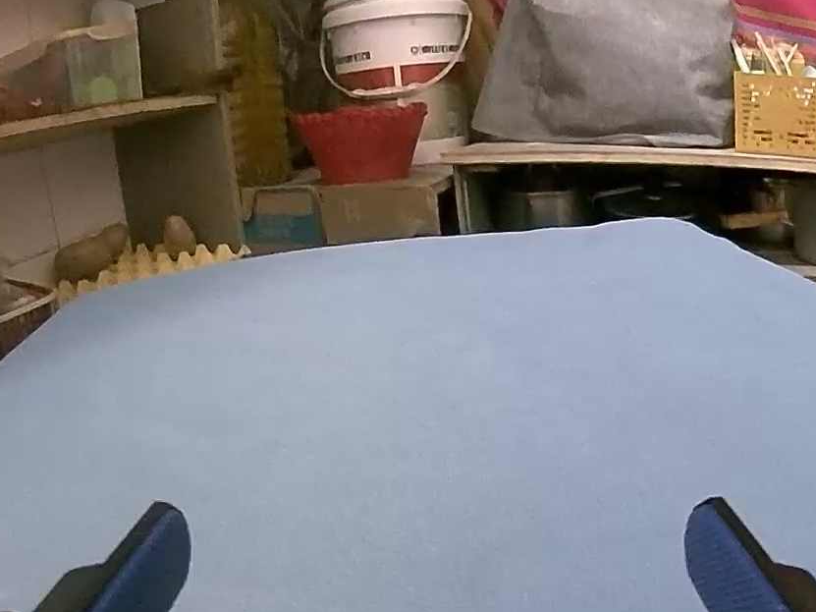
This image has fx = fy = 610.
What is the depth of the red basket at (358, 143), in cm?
102.4
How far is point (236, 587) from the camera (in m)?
0.20
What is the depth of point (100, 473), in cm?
28.2
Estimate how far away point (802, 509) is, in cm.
20.7
